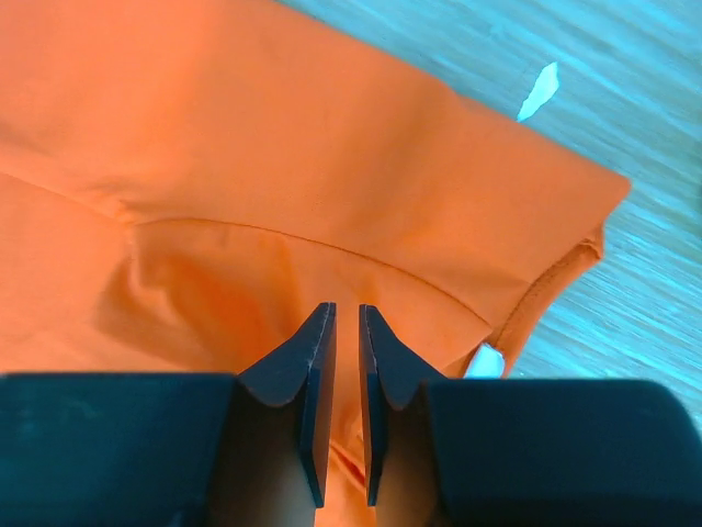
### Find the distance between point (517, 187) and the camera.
The distance from the camera to point (517, 187) is 21 centimetres.

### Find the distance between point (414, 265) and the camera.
The distance from the camera to point (414, 265) is 22 centimetres.

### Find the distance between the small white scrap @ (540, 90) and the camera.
The distance from the camera to the small white scrap @ (540, 90) is 20 centimetres.

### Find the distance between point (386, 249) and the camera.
The distance from the camera to point (386, 249) is 21 centimetres.

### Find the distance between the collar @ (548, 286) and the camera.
The distance from the camera to the collar @ (548, 286) is 22 centimetres.

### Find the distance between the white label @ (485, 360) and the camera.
The distance from the camera to the white label @ (485, 360) is 22 centimetres.

